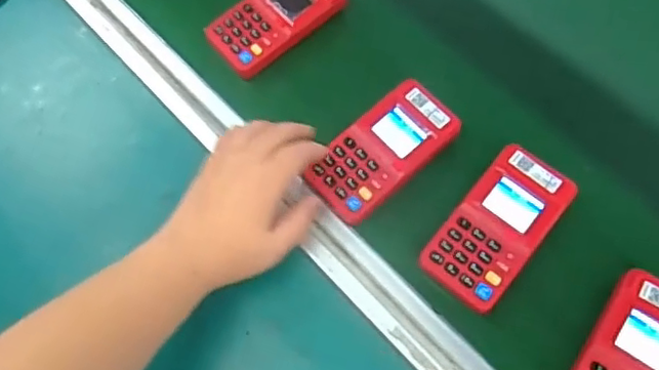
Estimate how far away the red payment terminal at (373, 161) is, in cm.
50.1
